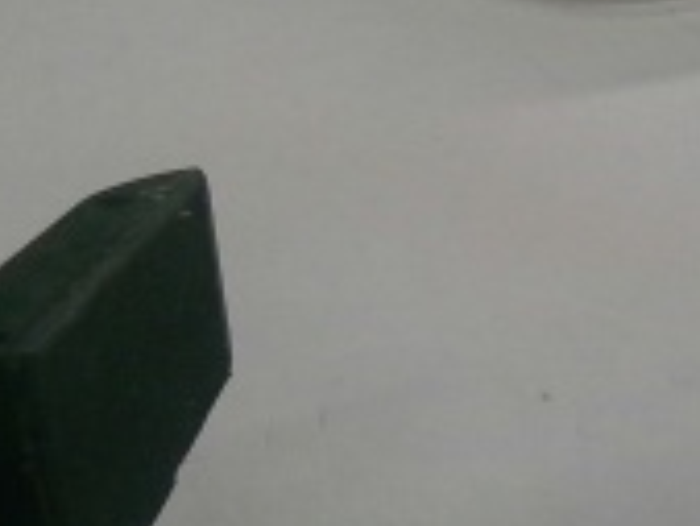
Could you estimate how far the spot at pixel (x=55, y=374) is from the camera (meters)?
Roughly 0.075m.
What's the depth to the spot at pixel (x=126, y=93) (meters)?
0.248m or so.
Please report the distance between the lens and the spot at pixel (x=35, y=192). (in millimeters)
Close to 216mm.
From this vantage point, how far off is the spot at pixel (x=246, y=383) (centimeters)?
Around 17.3cm.
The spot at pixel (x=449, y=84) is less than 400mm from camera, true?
yes
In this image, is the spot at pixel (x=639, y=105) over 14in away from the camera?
no
